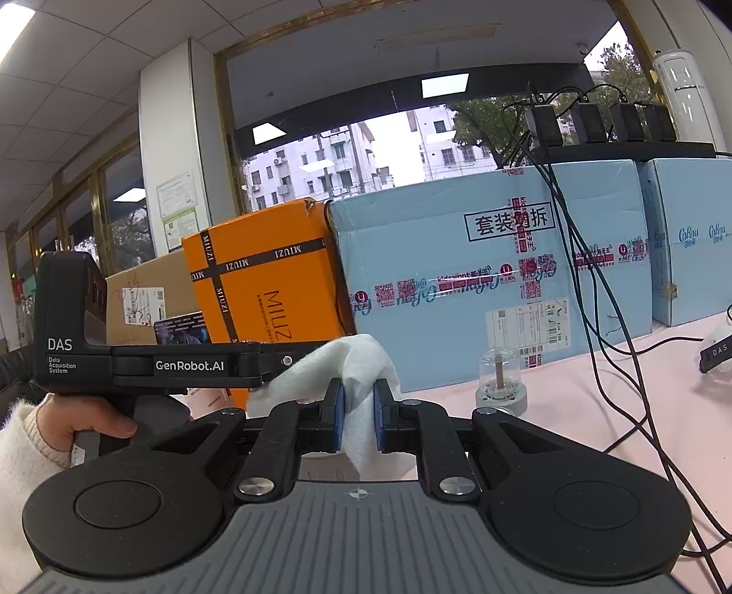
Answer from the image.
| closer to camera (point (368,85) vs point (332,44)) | point (332,44) |
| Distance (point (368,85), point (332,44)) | 1.08 metres |
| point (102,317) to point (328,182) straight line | 3.73 metres |
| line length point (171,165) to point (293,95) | 1.99 metres |
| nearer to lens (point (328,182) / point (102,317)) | point (102,317) |
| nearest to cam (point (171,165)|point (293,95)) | point (171,165) |
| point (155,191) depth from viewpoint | 1.91 metres |
